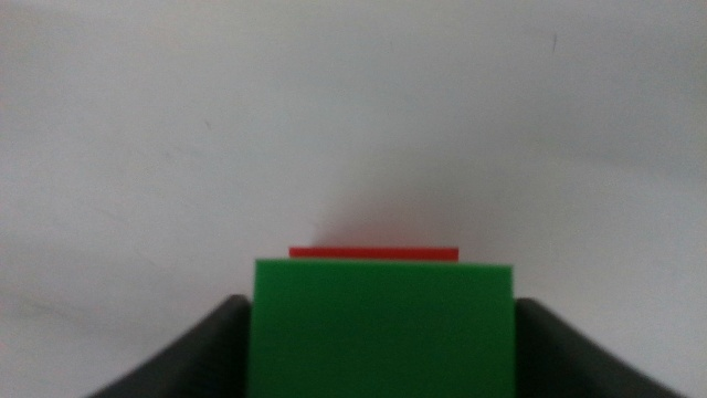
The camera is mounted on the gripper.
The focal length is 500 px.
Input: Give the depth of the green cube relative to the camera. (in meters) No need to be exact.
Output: Depth: 0.10 m.
